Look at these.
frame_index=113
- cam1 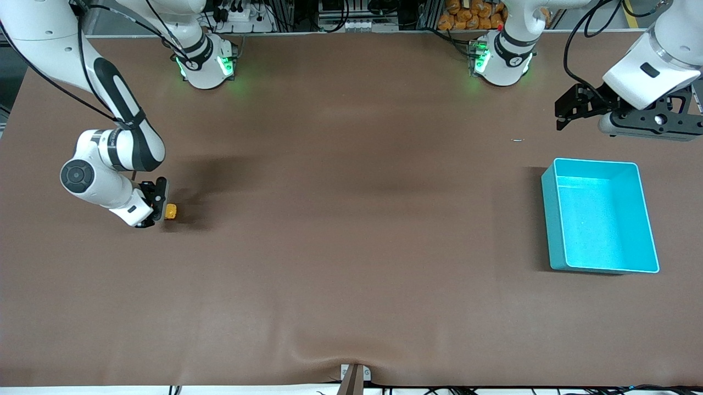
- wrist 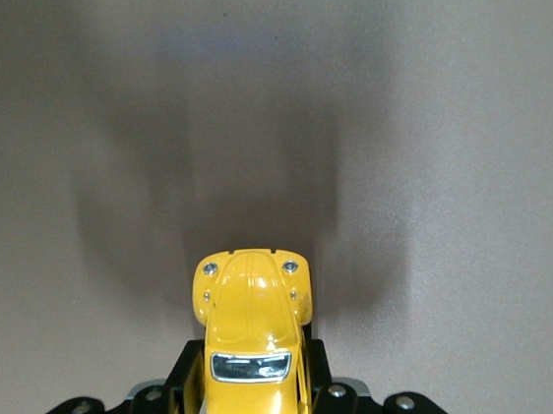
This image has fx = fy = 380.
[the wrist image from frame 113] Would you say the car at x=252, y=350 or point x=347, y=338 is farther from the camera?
Point x=347, y=338.
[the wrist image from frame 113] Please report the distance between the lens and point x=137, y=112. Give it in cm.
15.8 cm.
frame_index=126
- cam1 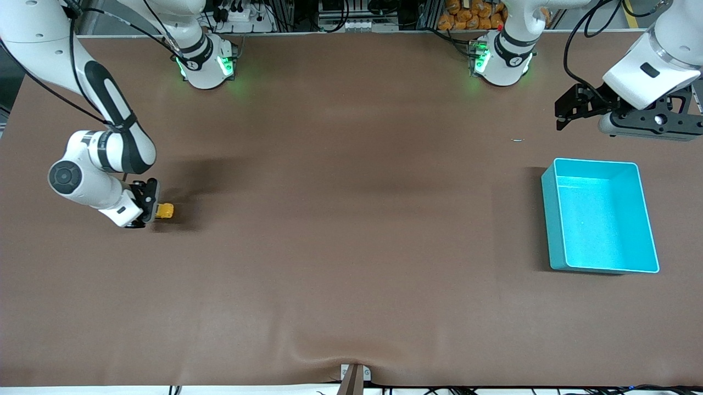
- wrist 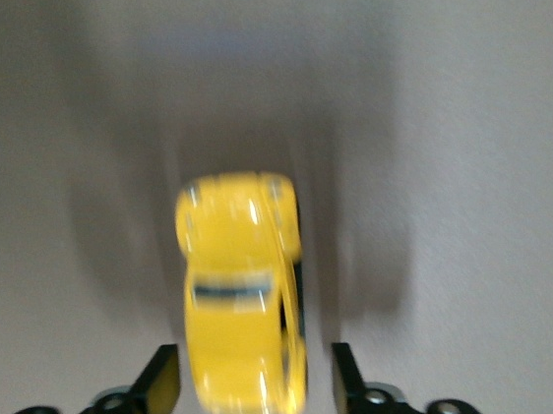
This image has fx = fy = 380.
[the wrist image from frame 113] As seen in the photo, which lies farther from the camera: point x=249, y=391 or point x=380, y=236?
Point x=380, y=236.
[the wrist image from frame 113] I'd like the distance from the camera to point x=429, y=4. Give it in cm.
13.8 cm.
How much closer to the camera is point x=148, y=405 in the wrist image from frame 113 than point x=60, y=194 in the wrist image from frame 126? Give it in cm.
5.8 cm.
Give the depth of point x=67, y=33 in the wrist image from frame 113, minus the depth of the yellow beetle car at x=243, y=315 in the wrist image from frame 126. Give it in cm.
2.8 cm.
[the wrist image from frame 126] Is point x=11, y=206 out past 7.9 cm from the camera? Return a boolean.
True
